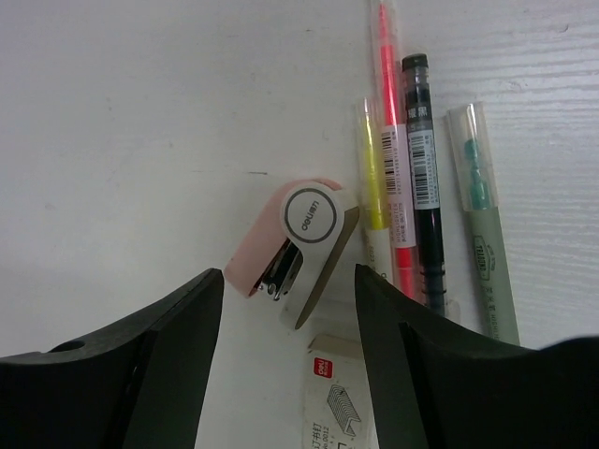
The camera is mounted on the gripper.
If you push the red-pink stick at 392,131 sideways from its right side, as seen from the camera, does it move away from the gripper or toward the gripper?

toward the gripper

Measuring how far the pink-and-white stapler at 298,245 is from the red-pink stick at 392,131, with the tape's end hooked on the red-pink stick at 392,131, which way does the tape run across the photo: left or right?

left

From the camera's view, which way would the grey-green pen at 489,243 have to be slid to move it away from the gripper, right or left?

right

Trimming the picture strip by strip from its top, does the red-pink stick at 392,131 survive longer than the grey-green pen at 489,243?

no

